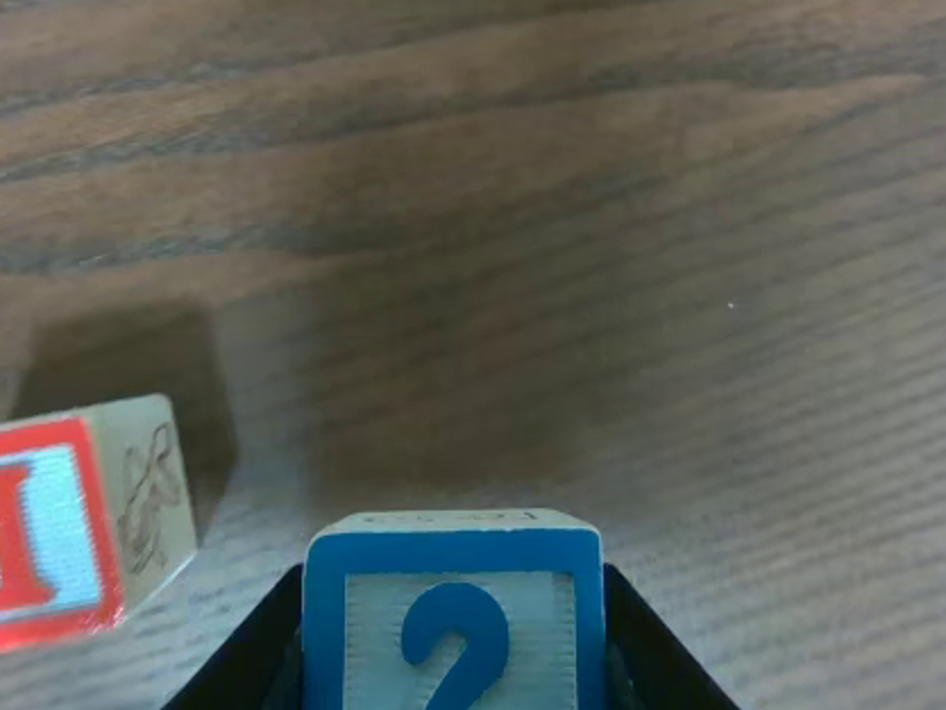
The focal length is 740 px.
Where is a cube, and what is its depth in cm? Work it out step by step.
Location: (450, 595)
Edge pixels: (302, 630), (602, 630)
Span in pixels = 602 − 302 = 300 px
Physical span ≈ 3.0 cm
Depth = focal length × physical span / span in pixels = 740 × 3.0 / 300 = 7.4 cm
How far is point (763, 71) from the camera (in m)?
0.13
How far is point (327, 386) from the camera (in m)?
0.13
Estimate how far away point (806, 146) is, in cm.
12.9
